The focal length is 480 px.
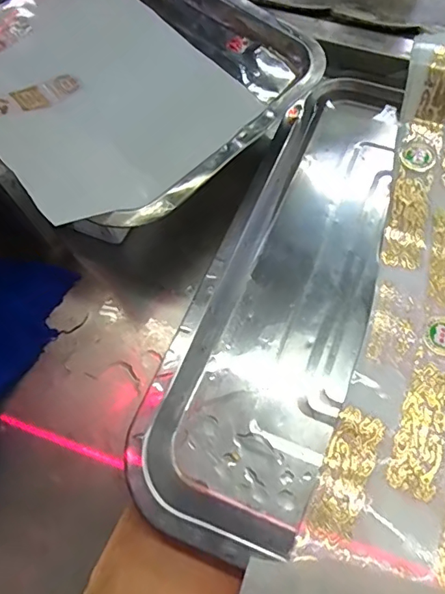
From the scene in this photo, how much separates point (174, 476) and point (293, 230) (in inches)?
6.82

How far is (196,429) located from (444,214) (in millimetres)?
223

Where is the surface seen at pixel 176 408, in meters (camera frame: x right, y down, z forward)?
(-0.024, 0.061, 0.287)

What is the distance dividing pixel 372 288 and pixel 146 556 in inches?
7.92

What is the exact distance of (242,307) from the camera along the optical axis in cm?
31.7

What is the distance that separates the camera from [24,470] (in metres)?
0.303

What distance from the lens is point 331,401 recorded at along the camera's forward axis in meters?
0.291

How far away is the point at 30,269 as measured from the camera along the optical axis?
1.116 feet

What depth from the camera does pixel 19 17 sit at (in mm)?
389

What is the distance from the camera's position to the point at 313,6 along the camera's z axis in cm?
39.0

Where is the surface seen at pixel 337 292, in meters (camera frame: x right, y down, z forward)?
(0.079, -0.005, 0.318)

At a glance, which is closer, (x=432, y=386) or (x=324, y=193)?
(x=432, y=386)

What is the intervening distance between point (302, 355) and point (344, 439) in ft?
0.177

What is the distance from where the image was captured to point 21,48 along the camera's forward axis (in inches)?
14.68

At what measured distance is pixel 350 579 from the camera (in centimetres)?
23.6

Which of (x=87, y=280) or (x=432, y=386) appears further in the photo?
(x=87, y=280)

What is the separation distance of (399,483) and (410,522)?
0.061 feet

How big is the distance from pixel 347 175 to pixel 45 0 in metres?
0.296

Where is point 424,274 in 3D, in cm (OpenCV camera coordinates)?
(13.8, -1.7, 31.4)

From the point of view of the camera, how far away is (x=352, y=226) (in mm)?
334
